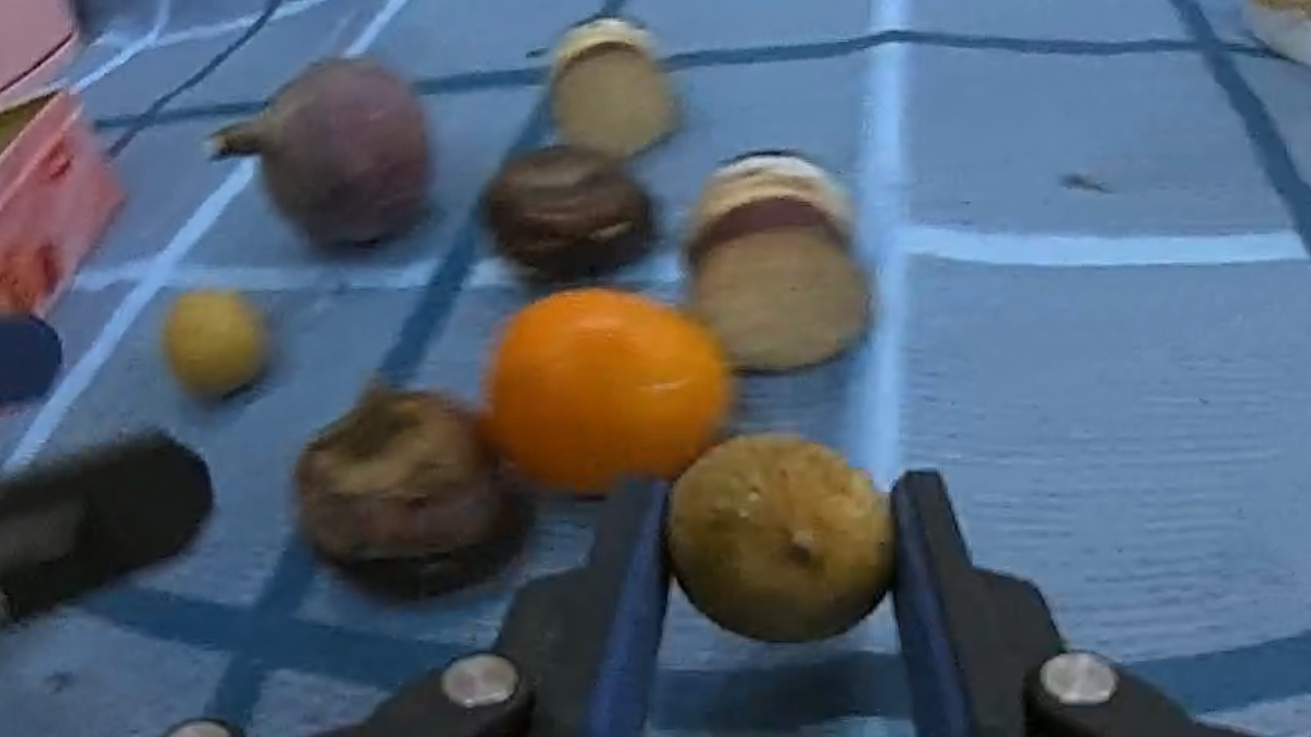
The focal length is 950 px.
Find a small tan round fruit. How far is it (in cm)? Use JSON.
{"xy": [778, 534], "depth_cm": 10.4}
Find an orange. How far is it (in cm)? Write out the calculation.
Position in the image: (605, 380)
Opposite edges: (489, 370), (724, 417)
Span in pixels = sqrt((724 - 489)**2 + (417 - 370)**2) = 240 px
Physical span ~ 4.1 cm
Depth = focal length * physical span / span in pixels = 950 * 4.1 / 240 = 16.2 cm
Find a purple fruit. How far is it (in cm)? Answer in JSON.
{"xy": [337, 143], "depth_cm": 21.2}
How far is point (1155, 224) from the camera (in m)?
0.204
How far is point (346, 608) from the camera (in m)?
0.147
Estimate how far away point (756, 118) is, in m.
0.260
